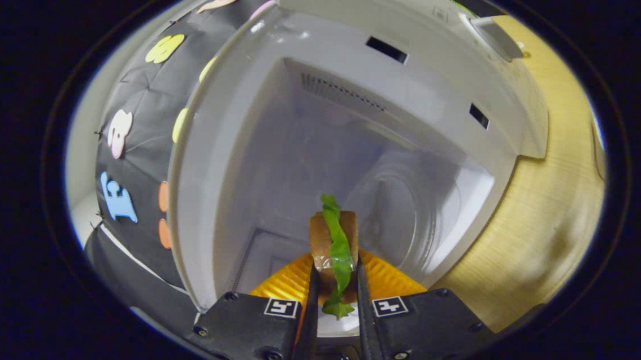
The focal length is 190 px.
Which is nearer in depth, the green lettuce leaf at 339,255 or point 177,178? point 177,178
